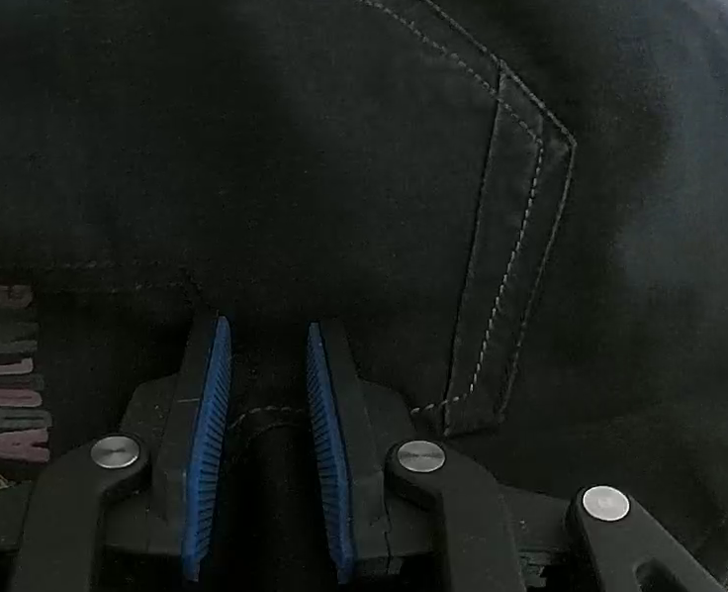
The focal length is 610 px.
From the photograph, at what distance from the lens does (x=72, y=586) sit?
5.5 cm

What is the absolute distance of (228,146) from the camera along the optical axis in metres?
0.13

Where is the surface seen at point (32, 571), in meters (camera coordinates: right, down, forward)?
(-0.035, 0.033, 0.056)

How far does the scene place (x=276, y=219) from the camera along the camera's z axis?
0.13m

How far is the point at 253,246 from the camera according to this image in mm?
129

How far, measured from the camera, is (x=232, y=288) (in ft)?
0.41

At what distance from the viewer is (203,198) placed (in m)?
0.13

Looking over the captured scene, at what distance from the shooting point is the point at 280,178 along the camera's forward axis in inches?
5.10

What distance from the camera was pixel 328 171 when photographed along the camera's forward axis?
13.1cm

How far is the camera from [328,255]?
0.435ft
